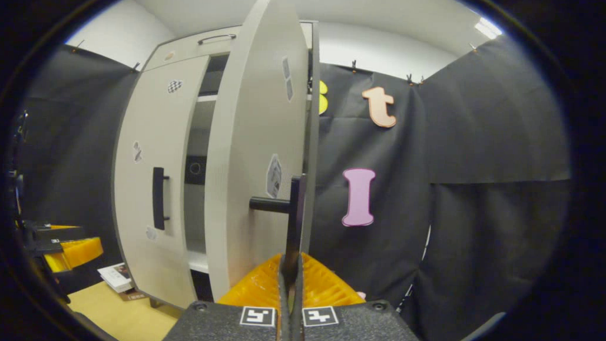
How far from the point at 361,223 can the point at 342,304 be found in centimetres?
87.4

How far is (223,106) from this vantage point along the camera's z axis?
105 mm

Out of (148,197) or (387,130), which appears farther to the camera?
(387,130)

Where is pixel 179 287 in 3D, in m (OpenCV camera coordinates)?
(-0.312, 0.336, 0.315)

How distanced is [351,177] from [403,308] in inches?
43.00

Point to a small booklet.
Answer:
(116, 276)

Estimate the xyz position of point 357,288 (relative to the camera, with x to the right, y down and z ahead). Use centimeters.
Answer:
(33.1, 75.2, 84.4)

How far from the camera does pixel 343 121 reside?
0.917 m

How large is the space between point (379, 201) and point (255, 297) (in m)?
0.904

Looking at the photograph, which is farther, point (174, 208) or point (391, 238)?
point (391, 238)

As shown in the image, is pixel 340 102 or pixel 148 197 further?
pixel 340 102

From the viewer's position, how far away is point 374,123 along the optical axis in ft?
2.984

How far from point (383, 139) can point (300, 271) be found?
3.068 ft

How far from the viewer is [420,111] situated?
0.901 metres

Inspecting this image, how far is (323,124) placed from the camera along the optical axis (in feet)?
3.015

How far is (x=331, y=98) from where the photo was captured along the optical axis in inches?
36.59

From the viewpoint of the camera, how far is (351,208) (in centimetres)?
87.7

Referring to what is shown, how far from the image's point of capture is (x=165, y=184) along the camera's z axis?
0.327m
